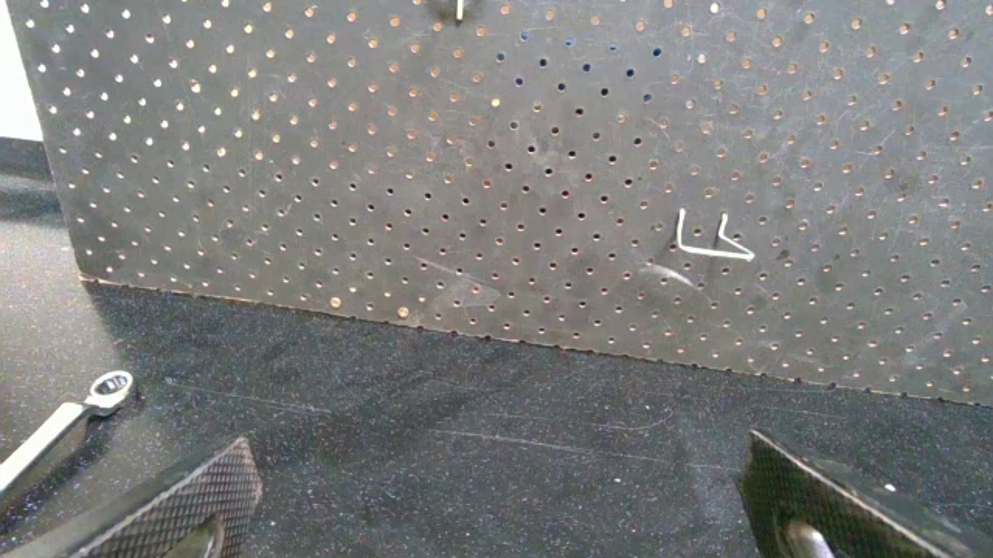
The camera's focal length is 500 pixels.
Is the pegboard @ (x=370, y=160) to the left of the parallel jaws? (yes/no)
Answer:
yes
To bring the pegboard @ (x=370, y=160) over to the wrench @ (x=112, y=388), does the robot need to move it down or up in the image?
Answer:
down
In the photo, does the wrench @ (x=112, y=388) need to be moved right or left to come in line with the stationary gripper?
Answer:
right
